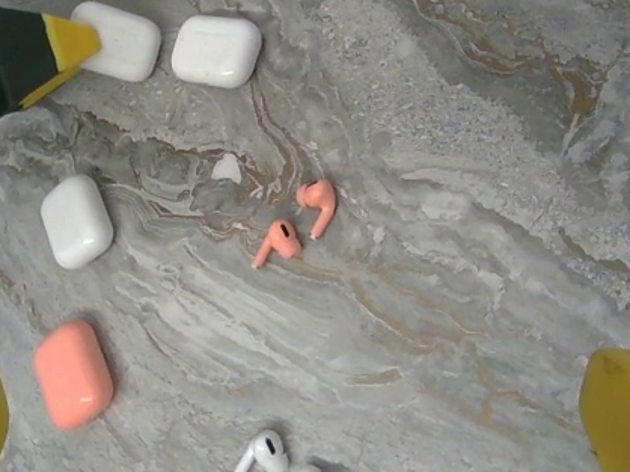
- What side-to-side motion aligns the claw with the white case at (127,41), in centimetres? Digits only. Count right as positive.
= -11.1
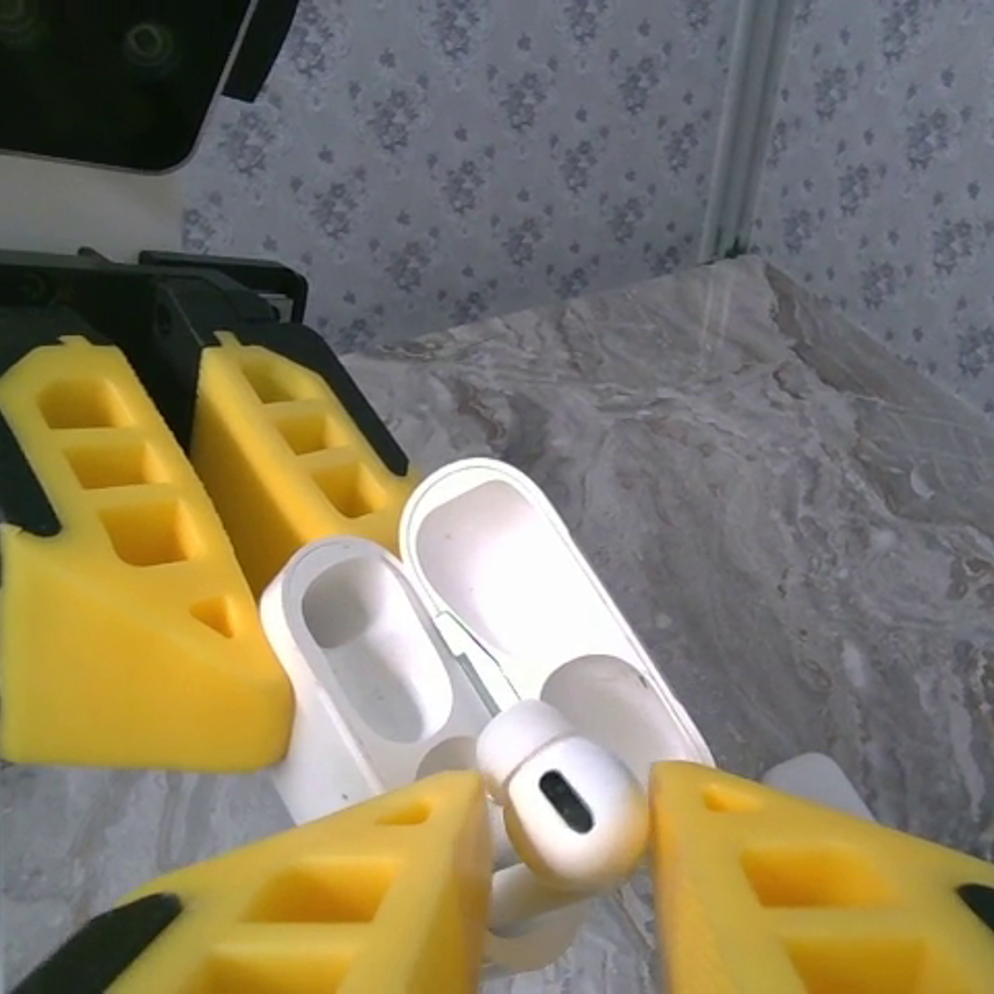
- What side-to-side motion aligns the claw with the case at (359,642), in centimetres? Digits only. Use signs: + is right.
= -2.8
